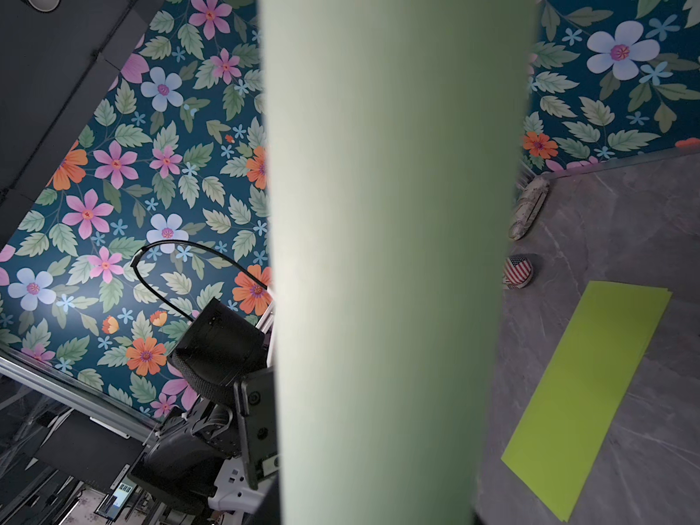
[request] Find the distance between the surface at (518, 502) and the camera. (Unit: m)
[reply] 0.067 metres
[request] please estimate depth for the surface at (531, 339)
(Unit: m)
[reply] 0.515 metres
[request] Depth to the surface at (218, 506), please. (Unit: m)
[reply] 0.445 metres
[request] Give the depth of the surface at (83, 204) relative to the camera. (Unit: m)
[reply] 0.666 metres
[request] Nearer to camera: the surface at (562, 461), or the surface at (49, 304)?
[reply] The surface at (562, 461)
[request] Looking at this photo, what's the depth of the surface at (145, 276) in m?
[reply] 0.703 metres
